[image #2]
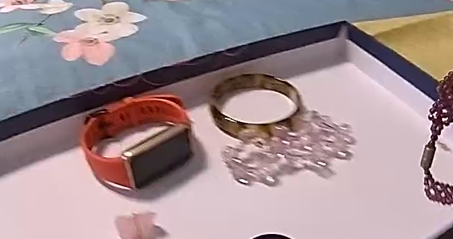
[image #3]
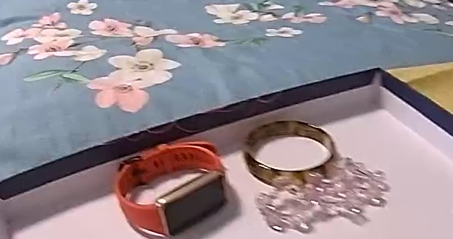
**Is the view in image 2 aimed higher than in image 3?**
No

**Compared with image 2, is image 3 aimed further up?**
Yes

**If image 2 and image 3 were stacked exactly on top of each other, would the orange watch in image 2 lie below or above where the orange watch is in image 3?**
Above

